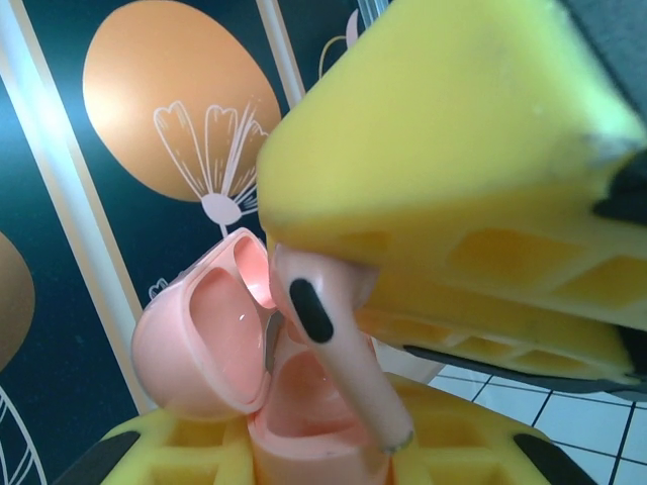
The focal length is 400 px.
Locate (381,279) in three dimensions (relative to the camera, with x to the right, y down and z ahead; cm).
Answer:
(1.0, 0.6, 6.4)

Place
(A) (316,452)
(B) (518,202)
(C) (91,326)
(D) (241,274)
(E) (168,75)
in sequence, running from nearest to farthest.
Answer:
(B) (518,202)
(A) (316,452)
(D) (241,274)
(C) (91,326)
(E) (168,75)

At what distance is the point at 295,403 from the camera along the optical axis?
67 millimetres

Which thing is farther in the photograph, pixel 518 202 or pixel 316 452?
pixel 316 452

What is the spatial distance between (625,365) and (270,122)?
582 mm

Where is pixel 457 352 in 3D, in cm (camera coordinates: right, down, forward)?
(2.6, 2.1, 7.8)

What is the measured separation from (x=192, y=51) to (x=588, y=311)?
0.58m

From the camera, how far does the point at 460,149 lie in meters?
0.04

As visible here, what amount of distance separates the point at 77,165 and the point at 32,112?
0.204ft

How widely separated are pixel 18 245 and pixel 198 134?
237mm

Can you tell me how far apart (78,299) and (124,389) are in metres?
0.11

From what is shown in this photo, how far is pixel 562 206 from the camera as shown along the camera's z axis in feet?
0.10

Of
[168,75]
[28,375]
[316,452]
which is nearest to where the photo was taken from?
[316,452]

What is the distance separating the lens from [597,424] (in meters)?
0.51

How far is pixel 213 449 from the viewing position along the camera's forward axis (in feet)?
0.20

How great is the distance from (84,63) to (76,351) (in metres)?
0.31

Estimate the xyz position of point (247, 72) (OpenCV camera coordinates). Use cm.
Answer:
(-10.8, -25.0, 57.7)

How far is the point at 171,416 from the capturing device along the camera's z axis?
0.07 meters

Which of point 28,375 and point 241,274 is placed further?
point 28,375

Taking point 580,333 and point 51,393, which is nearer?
point 580,333

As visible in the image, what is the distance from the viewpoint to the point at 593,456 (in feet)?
1.53

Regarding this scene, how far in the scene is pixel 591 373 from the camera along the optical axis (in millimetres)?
70

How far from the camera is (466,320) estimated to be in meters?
0.07
